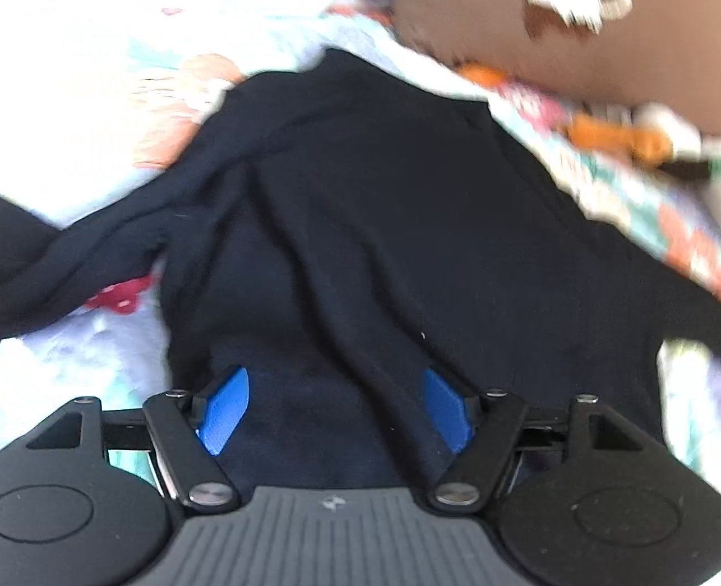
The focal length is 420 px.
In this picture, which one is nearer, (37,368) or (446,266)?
(37,368)

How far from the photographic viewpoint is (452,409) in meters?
0.11

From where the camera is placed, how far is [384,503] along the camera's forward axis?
60 mm

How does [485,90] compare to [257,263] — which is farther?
[485,90]

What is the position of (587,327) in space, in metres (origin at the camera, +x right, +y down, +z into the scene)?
(0.156, 0.024, 0.256)

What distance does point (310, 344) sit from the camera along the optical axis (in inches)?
7.38

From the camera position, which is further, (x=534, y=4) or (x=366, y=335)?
(x=534, y=4)

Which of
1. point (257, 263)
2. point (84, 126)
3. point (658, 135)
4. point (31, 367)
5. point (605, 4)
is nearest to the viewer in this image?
point (31, 367)

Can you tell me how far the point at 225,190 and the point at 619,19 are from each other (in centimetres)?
49.0

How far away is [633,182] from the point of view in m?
0.44

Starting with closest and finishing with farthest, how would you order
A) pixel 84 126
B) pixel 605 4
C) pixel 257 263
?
pixel 257 263, pixel 84 126, pixel 605 4

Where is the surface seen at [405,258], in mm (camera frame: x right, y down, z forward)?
(25, -19, 234)

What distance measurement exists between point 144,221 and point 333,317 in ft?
0.37

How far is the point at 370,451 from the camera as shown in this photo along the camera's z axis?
0.548ft

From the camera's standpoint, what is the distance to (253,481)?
145 mm

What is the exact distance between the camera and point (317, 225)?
22.9cm

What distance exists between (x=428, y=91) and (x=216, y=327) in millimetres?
291

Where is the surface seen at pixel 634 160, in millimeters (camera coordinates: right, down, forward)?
(388, -179, 472)

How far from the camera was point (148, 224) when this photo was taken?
0.20 metres

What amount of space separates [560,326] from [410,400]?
124mm

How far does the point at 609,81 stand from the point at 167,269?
1.764 feet

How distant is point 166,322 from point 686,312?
0.44m

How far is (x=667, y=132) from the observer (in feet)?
1.39
